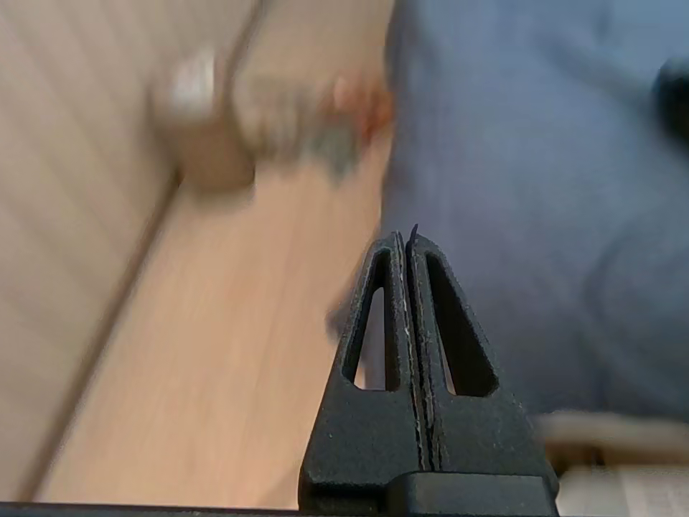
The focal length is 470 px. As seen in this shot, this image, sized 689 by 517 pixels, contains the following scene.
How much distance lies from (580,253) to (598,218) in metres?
0.040

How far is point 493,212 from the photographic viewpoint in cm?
44.4

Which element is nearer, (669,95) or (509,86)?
(669,95)

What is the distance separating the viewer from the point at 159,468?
85.7 cm

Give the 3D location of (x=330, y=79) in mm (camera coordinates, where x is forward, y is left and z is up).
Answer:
(1451, 43, 552)

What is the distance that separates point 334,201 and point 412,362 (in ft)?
3.623

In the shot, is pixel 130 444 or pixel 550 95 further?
pixel 130 444

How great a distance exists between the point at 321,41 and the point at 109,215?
0.945 m

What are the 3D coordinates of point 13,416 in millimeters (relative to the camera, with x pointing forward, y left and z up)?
(846, 591, -284)

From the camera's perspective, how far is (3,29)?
2.494 ft

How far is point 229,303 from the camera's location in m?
1.040

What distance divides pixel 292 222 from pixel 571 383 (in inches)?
33.08

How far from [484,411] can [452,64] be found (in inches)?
22.03

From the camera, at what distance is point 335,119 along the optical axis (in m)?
1.305

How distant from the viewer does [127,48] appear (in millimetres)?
1043

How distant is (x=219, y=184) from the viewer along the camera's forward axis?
1205 millimetres

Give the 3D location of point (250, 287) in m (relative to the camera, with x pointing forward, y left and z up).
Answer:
(1.057, 0.212, -0.066)

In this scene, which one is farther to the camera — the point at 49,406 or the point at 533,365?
the point at 49,406

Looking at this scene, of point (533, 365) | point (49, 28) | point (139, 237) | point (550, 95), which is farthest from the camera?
point (139, 237)

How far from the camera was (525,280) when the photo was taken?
40.8 centimetres

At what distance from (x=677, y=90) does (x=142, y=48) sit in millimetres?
1079

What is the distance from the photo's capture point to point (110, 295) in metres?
1.051

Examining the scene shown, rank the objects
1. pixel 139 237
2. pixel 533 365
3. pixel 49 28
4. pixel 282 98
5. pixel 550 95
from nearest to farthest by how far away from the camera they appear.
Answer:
pixel 533 365 → pixel 550 95 → pixel 49 28 → pixel 139 237 → pixel 282 98
